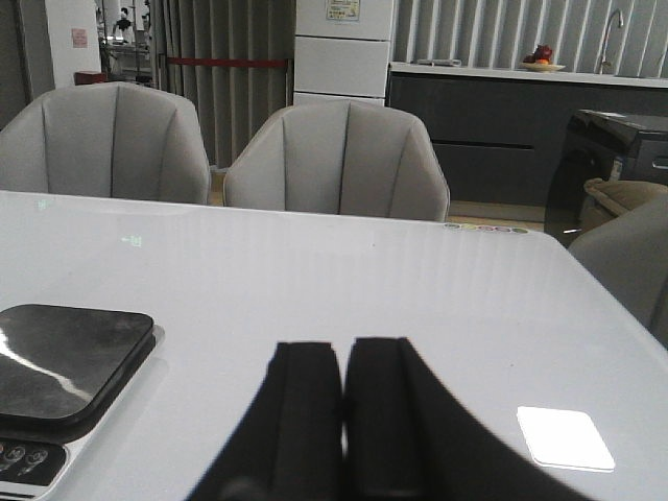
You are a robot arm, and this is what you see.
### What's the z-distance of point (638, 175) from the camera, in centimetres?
163

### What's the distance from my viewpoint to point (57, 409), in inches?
13

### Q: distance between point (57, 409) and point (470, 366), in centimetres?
34

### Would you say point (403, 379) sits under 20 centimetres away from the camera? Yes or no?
Yes

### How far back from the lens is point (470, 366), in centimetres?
48

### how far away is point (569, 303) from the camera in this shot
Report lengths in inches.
24

